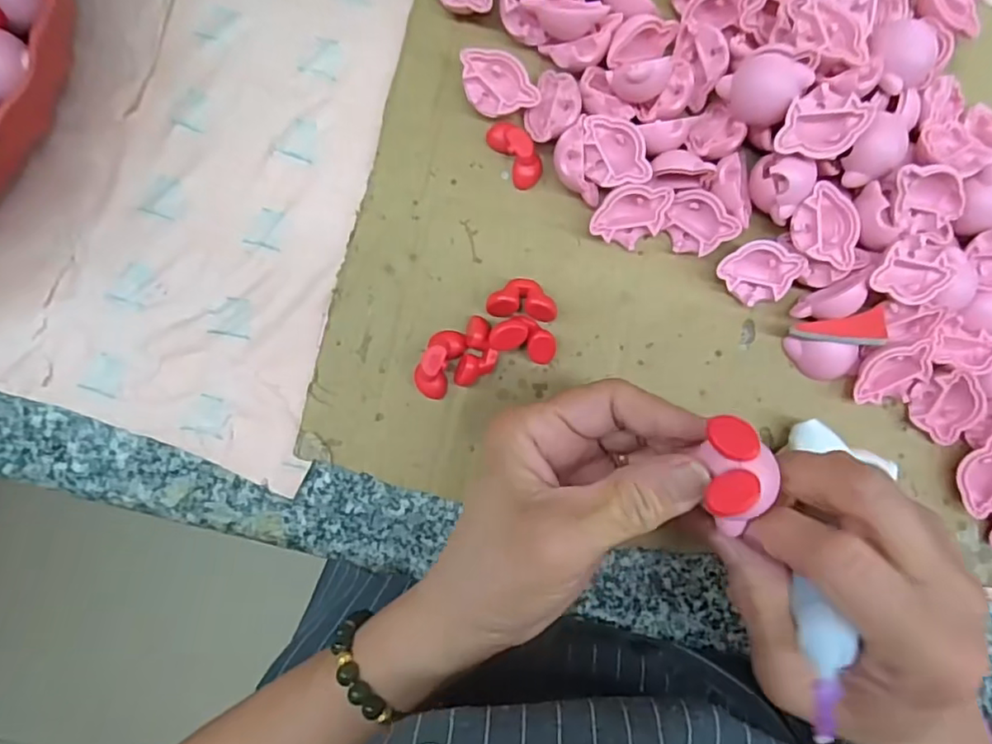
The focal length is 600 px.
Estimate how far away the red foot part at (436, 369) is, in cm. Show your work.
Opposite edges: (456, 331), (425, 397)
Physical size ≈ 3.3 cm
Size in the image = √((456 − 425)² + (397 − 331)²) = 73 px
Distance from the camera = focal length × physical size ÷ size in the image = 600 × 3.3 ÷ 73 = 27.1 cm
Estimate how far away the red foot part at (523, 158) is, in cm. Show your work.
Opposite edges: (496, 122), (536, 183)
Physical size ≈ 3.3 cm
Size in the image = √((536 − 496)² + (183 − 122)²) = 73 px
Distance from the camera = focal length × physical size ÷ size in the image = 600 × 3.3 ÷ 73 = 27.1 cm
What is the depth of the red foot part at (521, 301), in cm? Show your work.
Opposite edges: (486, 301), (557, 309)
Physical size ≈ 3.3 cm
Size in the image = √((557 − 486)² + (309 − 301)²) = 71 px
Distance from the camera = focal length × physical size ÷ size in the image = 600 × 3.3 ÷ 71 = 27.9 cm
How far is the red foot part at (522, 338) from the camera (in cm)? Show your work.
Opposite edges: (490, 329), (556, 350)
Physical size ≈ 3.1 cm
Size in the image = √((556 − 490)² + (350 − 329)²) = 69 px
Distance from the camera = focal length × physical size ÷ size in the image = 600 × 3.1 ÷ 69 = 27.0 cm
